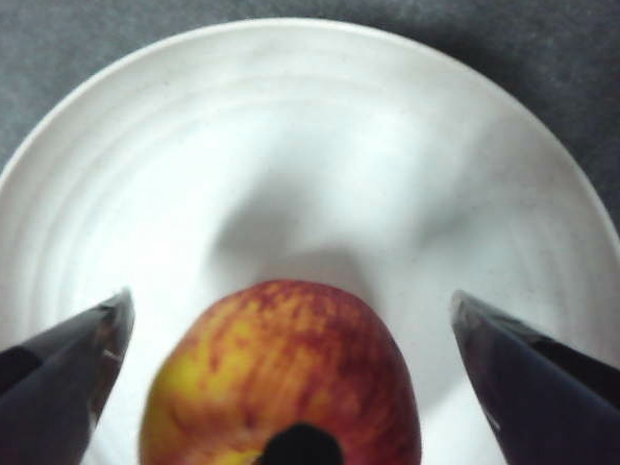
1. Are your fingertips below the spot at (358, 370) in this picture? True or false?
false
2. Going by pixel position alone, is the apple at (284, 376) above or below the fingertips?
below
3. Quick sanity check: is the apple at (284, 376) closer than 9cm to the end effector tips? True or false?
true
